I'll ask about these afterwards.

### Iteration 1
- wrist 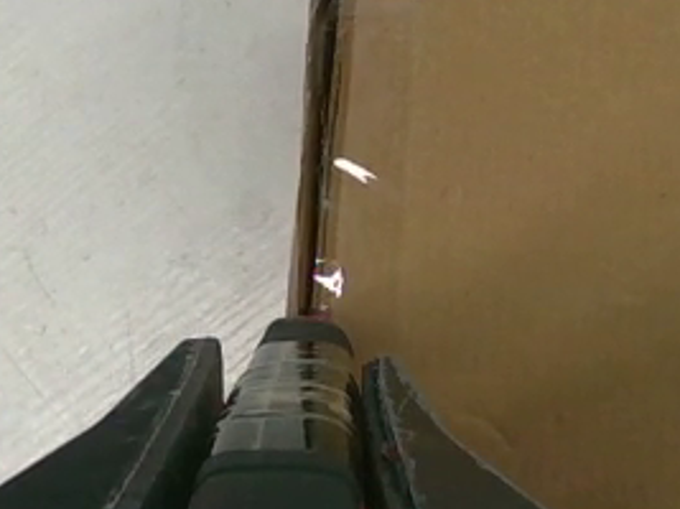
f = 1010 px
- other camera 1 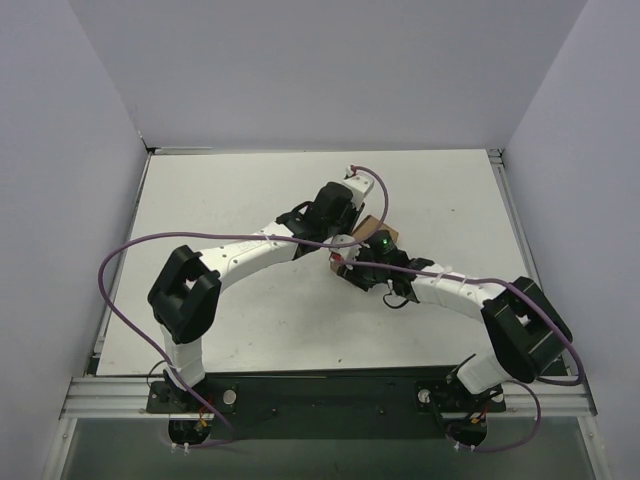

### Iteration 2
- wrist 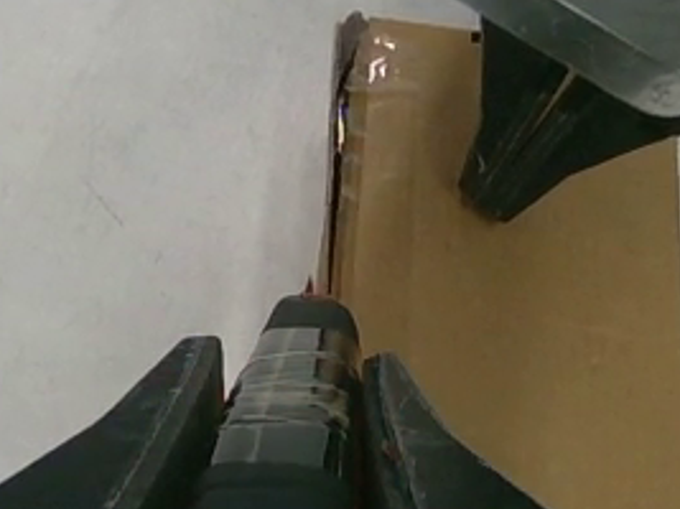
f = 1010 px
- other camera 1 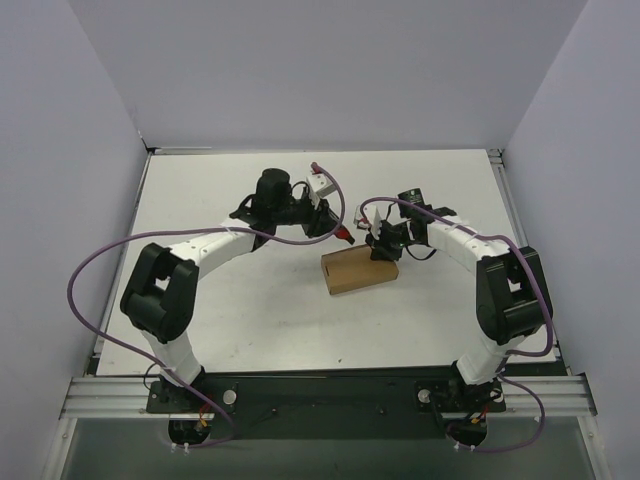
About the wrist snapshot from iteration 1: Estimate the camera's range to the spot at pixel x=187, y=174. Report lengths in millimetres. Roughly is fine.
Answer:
290
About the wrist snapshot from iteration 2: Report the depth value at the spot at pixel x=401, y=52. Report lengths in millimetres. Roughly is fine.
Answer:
293
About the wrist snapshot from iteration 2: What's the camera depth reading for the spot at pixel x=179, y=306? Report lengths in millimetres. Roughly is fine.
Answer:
303
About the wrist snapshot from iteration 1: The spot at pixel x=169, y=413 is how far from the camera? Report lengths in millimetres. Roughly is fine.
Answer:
114
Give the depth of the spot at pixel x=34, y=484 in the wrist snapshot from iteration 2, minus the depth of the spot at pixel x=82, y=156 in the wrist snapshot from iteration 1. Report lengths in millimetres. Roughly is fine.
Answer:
-199
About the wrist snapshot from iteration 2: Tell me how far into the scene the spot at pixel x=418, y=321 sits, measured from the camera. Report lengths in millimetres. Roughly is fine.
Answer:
266
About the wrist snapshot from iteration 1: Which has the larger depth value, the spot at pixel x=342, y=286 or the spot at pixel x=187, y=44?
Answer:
spot at pixel x=187, y=44
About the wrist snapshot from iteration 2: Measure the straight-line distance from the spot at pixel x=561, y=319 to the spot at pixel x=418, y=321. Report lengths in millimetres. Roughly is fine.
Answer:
39
